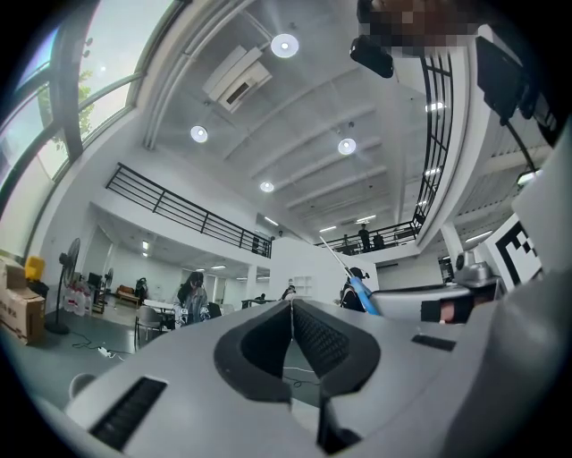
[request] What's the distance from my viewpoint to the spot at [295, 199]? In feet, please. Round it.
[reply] Looks like 22 ft.
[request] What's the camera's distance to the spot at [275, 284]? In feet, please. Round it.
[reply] I'd say 16 ft.
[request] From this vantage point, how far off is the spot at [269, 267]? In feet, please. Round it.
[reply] 17 ft, roughly.
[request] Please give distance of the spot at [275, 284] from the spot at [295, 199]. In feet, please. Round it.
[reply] My estimate is 14 ft.
